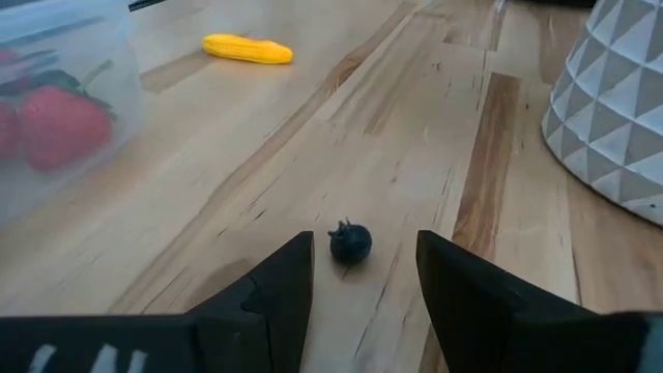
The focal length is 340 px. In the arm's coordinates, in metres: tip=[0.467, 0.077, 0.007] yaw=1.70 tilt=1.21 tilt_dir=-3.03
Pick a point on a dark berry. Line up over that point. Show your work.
Dark berry: at (351, 244)
Spot straight below the gripper: (367, 264)
Gap right in the image ≈ -0.006 m
Gap up in the image ≈ 0.005 m
Image right, in the arm's axes = (cos(yaw), sin(yaw)) = (cos(1.70), sin(1.70)) = (-0.129, 0.992)
Image up, in the arm's axes = (-sin(yaw), cos(yaw)) = (-0.992, -0.129)
Move = gap right × image right + gap up × image up = -0.006 × (-0.129, 0.992) + 0.005 × (-0.992, -0.129) = (-0.004, -0.007) m
New position = tip + move = (0.467, 0.077) + (-0.004, -0.007) = (0.463, 0.070) m
Distance to move = √((-0.004)² + (-0.007)²) = 0.008 m
Already lined up (within 0.02 m)? 0.008 < 0.02, so yes
